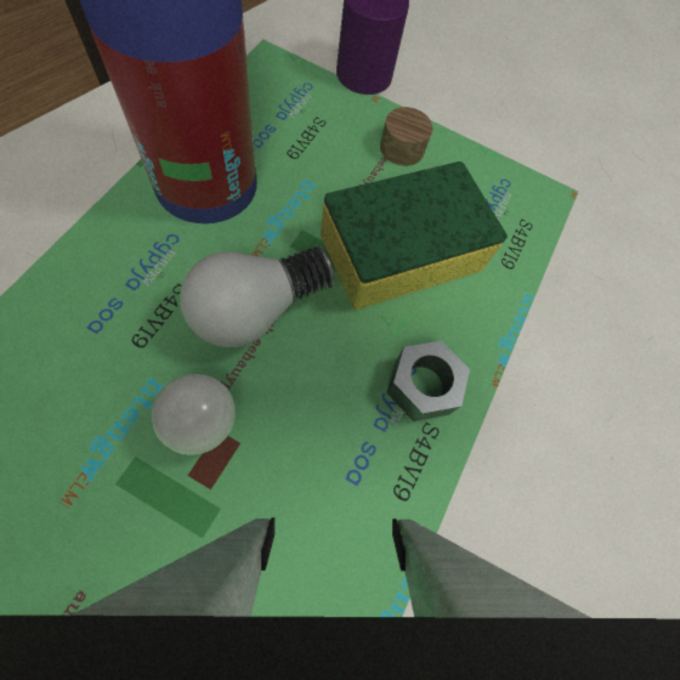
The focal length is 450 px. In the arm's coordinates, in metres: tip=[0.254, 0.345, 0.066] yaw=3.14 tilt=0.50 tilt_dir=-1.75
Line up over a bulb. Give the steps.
Bulb: pixel (248, 293)
Spot straight below the gripper: (314, 528)
Error right in the image ~ -0.039 m
Error up in the image ~ 0.107 m
Image right, in the arm's axes = (cos(yaw), sin(yaw)) = (cos(3.14), sin(3.14)) = (-1.000, 0.002)
Image up, in the arm's axes = (-sin(yaw), cos(yaw)) = (-0.002, -1.000)
Move = error right * image right + error up * image up = -0.039 * (-1.000, 0.002) + 0.107 * (-0.002, -1.000) = (0.039, -0.107) m
New position = tip + move = (0.254, 0.345) + (0.039, -0.107) = (0.293, 0.238) m
Distance to move = sqrt(0.039**2 + (-0.107)**2) = 0.114 m
Lined up before the move (within 0.02 m)? 0.114 >= 0.02, so no
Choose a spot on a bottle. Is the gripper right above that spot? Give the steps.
Bottle: pixel (183, 98)
Spot straight below the gripper: (314, 528)
Error right in the image ~ -0.071 m
Error up in the image ~ 0.183 m
Image right, in the arm's axes = (cos(yaw), sin(yaw)) = (cos(3.14), sin(3.14)) = (-1.000, 0.002)
Image up, in the arm's axes = (-sin(yaw), cos(yaw)) = (-0.002, -1.000)
Move = error right * image right + error up * image up = -0.071 * (-1.000, 0.002) + 0.183 * (-0.002, -1.000) = (0.071, -0.183) m
New position = tip + move = (0.254, 0.345) + (0.071, -0.183) = (0.325, 0.162) m
Distance to move = sqrt(0.071**2 + (-0.183)**2) = 0.196 m
Lined up (within 0.02 m)? 0.196 >= 0.02, so no
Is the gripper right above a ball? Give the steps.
Ball: pixel (193, 414)
Spot straight below the gripper: (314, 528)
Error right in the image ~ -0.059 m
Error up in the image ~ 0.047 m
Image right, in the arm's axes = (cos(yaw), sin(yaw)) = (cos(3.14), sin(3.14)) = (-1.000, 0.002)
Image up, in the arm's axes = (-sin(yaw), cos(yaw)) = (-0.002, -1.000)
Move = error right * image right + error up * image up = -0.059 * (-1.000, 0.002) + 0.047 * (-0.002, -1.000) = (0.059, -0.047) m
New position = tip + move = (0.254, 0.345) + (0.059, -0.047) = (0.313, 0.298) m
Distance to move = sqrt(0.059**2 + (-0.047)**2) = 0.075 m
Lined up (within 0.02 m)? 0.075 >= 0.02, so no
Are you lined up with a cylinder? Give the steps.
Cylinder: pixel (406, 136)
Spot straight below the gripper: (314, 528)
Error right in the image ~ 0.056 m
Error up in the image ~ 0.250 m
Image right, in the arm's axes = (cos(yaw), sin(yaw)) = (cos(3.14), sin(3.14)) = (-1.000, 0.002)
Image up, in the arm's axes = (-sin(yaw), cos(yaw)) = (-0.002, -1.000)
Move = error right * image right + error up * image up = 0.056 * (-1.000, 0.002) + 0.250 * (-0.002, -1.000) = (-0.057, -0.250) m
New position = tip + move = (0.254, 0.345) + (-0.057, -0.250) = (0.197, 0.095) m
Distance to move = sqrt((-0.057)**2 + (-0.250)**2) = 0.256 m
Lined up (within 0.02 m)? 0.256 >= 0.02, so no
